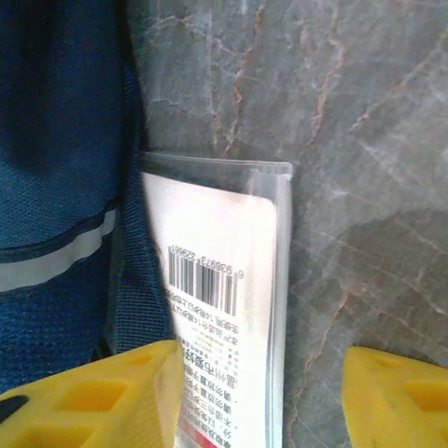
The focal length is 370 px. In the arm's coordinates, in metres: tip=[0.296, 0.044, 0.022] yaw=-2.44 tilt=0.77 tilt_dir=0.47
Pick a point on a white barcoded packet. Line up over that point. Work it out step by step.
White barcoded packet: pixel (219, 308)
Spot straight below the gripper: (274, 352)
Error right in the picture ~ -0.018 m
Error up in the picture ~ 0.006 m
Picture right, in the arm's axes = (cos(yaw), sin(yaw)) = (cos(-2.44), sin(-2.44)) = (-0.764, -0.645)
Picture up, in the arm's axes = (-sin(yaw), cos(yaw)) = (0.645, -0.764)
Move = error right * picture right + error up * picture up = -0.018 * (-0.764, -0.645) + 0.006 * (0.645, -0.764) = (0.018, 0.007) m
Goal = tip + move = (0.296, 0.044) + (0.018, 0.007) = (0.314, 0.051) m
Length of the move = sqrt(0.018**2 + 0.007**2) = 0.019 m
Already lined up (within 0.02 m)? 0.019 < 0.02, so yes
